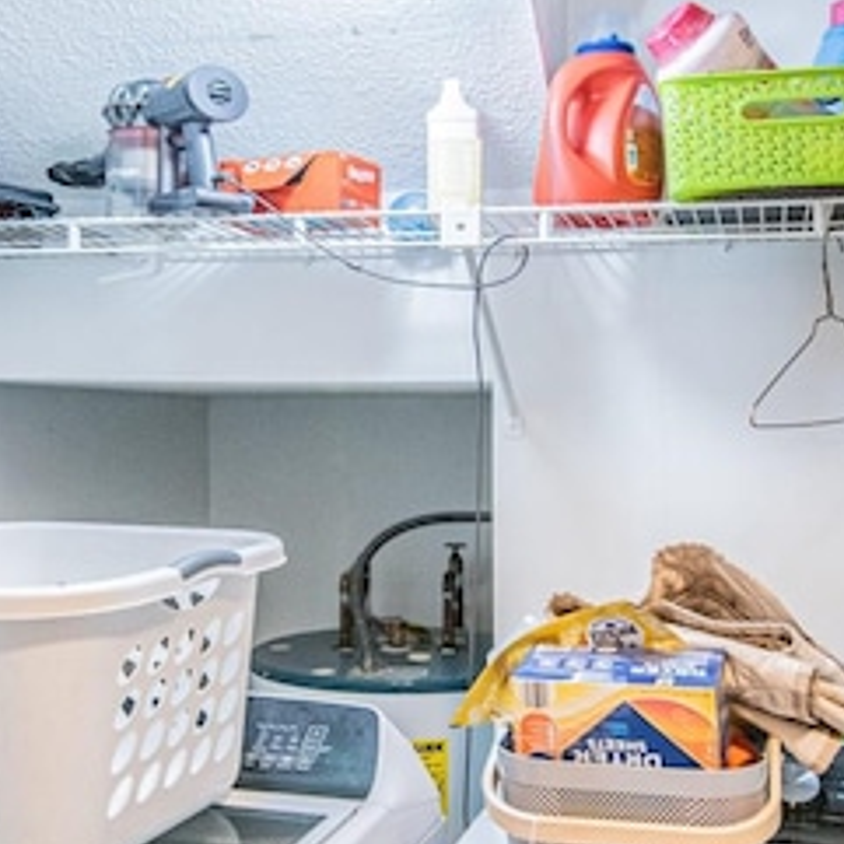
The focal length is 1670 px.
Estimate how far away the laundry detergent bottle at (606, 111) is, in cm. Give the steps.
Edge pixels: (600, 35), (600, 209)
Real size ≈ 21.3 cm
Apparent size = 209 - 35 = 174 px
Depth = focal length * real size / apparent size = 1670 * 21.3 / 174 = 204.4 cm
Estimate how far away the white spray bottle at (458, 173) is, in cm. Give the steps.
Edge pixels: (452, 79), (456, 246)
Real size ≈ 21.5 cm
Apparent size = sqrt((456 - 452)^2 + (246 - 79)^2) = 167 px
Depth = focal length * real size / apparent size = 1670 * 21.5 / 167 = 215.0 cm
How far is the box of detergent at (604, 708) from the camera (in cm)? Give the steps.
Edge pixels: (512, 707), (728, 715)
Real size ≈ 20.2 cm
Apparent size = sqrt((728 - 512)^2 + (715 - 707)^2) = 216 px
Depth = focal length * real size / apparent size = 1670 * 20.2 / 216 = 156.2 cm
